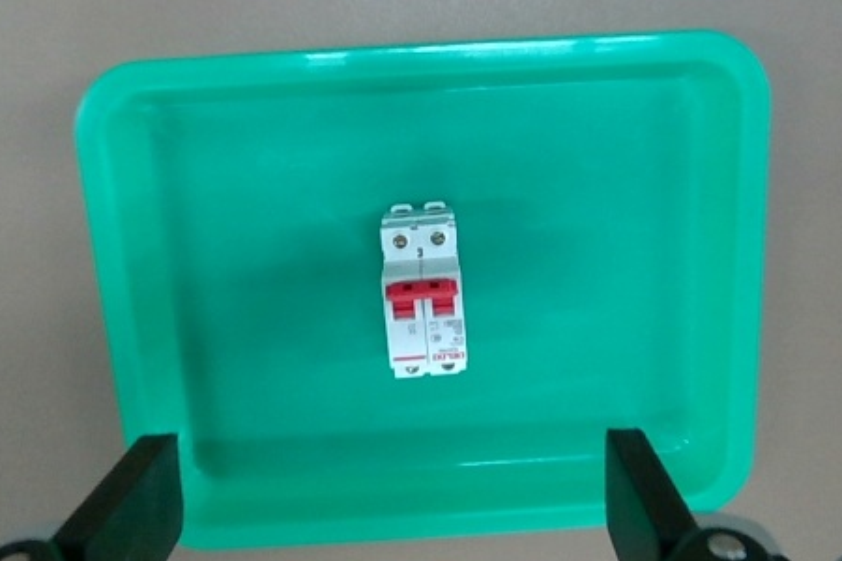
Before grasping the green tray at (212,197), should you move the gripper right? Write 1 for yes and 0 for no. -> 0
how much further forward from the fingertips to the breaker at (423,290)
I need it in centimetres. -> 15.1 centimetres
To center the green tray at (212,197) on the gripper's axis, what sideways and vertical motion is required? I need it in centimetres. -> 10.6 centimetres to the left; 2.6 centimetres up
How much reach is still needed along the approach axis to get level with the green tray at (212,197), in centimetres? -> 22.0 centimetres
